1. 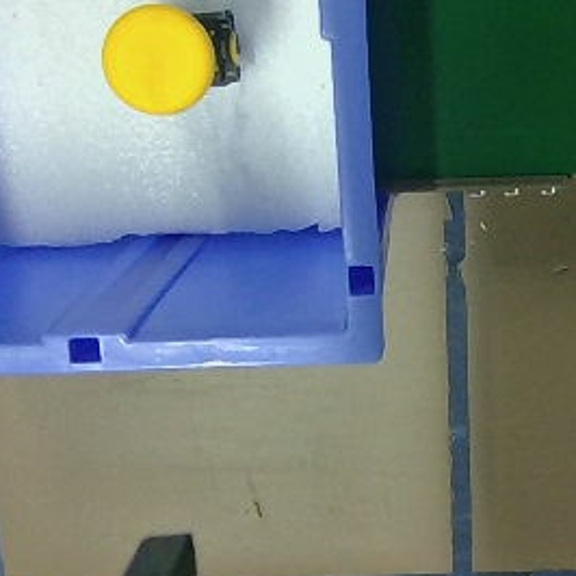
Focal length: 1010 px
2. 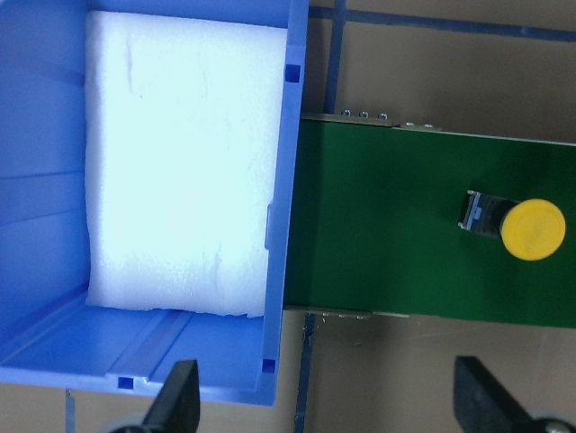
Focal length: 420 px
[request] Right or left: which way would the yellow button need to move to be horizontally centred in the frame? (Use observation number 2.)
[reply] Left
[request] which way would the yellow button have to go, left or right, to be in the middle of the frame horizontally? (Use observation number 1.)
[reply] Right
